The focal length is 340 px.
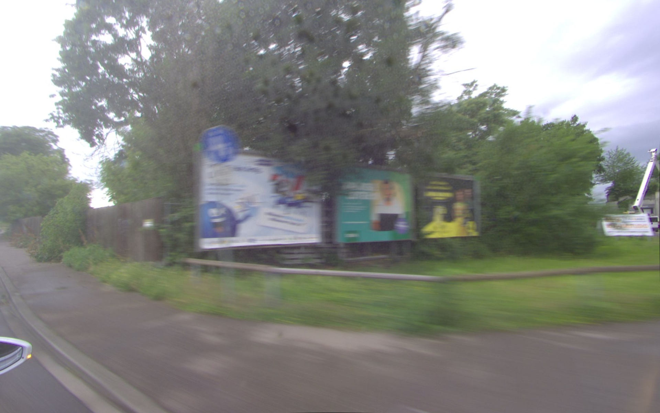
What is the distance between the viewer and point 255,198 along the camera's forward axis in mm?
9561

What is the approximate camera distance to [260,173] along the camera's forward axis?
9.67 metres

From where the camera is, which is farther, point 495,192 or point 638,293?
point 495,192

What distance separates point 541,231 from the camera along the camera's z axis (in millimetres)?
14074

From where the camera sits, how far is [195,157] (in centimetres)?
948

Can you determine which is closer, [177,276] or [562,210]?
[177,276]

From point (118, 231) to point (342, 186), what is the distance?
24.3 feet

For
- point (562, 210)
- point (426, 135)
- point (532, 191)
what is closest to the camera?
point (426, 135)

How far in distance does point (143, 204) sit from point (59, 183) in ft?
108

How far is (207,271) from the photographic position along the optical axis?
8.90 meters

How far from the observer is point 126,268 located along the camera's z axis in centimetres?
783

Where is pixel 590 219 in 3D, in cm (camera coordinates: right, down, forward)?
(1162, 29, 1506)

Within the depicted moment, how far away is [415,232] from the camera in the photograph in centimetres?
1318

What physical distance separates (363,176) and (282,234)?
3.70m

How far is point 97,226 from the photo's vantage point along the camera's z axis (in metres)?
12.7

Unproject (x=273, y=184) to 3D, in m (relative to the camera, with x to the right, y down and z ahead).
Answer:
(-1.68, -0.80, 9.89)

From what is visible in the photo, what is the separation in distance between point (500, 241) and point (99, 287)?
578 inches

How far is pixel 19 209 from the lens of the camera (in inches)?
1209

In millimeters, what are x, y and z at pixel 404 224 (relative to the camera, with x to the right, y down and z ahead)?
(2839, 450, 12988)

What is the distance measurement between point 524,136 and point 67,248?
1956cm

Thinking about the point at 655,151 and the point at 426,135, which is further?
the point at 655,151

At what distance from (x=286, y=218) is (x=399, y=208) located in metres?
4.88

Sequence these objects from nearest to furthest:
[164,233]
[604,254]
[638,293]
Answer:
[638,293], [164,233], [604,254]
